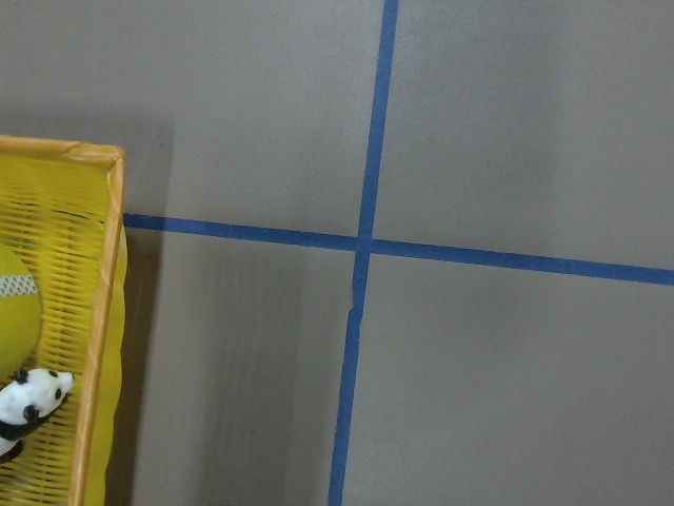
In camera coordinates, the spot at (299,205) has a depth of 34.6 cm.
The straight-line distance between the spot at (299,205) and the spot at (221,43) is 13.3 cm.
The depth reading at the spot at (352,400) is 33.8 cm.
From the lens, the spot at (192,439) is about 34.5 cm away.
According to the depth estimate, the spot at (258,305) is 34.5 cm from the camera.
